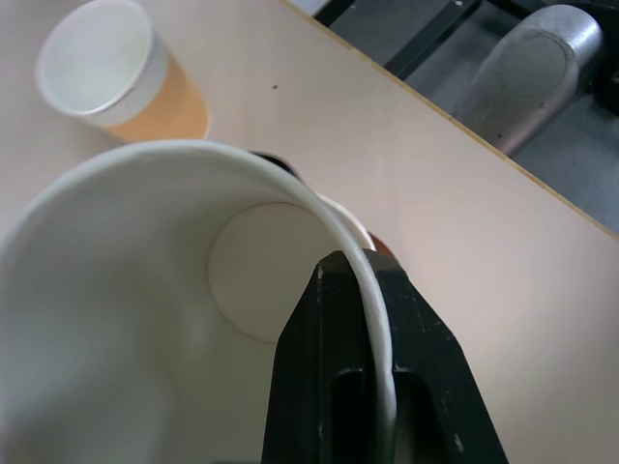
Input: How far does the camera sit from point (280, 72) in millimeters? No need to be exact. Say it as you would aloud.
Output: Two hundred seventy-one millimetres.
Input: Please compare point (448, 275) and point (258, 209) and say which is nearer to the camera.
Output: Point (258, 209).
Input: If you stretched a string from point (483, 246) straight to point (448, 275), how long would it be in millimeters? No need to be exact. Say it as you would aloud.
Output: Twenty-six millimetres.
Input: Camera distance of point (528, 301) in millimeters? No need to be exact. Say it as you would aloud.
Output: Two hundred six millimetres.
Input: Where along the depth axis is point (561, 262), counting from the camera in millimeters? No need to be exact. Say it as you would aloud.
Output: Two hundred five millimetres.
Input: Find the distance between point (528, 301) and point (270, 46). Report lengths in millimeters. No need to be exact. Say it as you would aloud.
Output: Two hundred forty millimetres.
